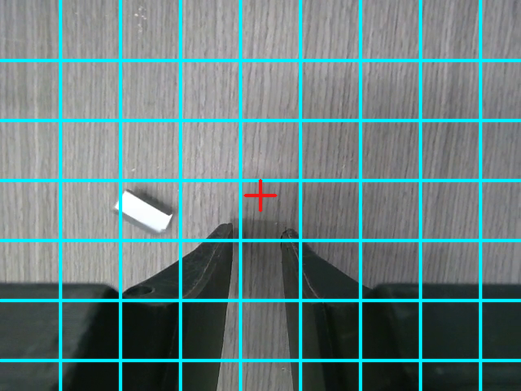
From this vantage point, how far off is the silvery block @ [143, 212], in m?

Roughly 0.157 m from the viewpoint.

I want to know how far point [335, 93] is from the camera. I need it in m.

It's roughly 0.142 m from the lens.

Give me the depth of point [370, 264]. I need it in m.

Close to 0.149 m.

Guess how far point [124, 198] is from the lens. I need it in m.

Maybe 0.158 m.

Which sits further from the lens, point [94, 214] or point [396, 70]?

Farther: point [94, 214]

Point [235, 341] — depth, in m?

The camera is 0.161 m from point [235, 341].

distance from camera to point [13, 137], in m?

Point [13, 137] sits about 0.163 m away.

